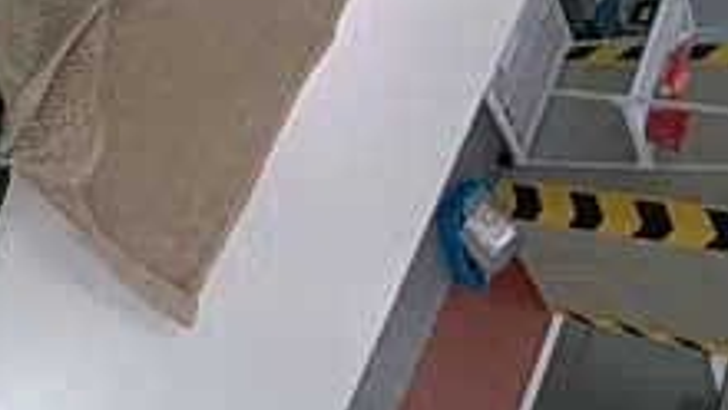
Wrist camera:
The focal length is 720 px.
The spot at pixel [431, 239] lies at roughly 2.24 meters from the camera.
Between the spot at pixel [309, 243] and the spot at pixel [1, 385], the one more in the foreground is the spot at pixel [1, 385].
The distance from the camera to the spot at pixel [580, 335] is 3.41 meters.
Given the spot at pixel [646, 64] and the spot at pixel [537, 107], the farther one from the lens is the spot at pixel [537, 107].
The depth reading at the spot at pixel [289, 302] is 0.46 meters.
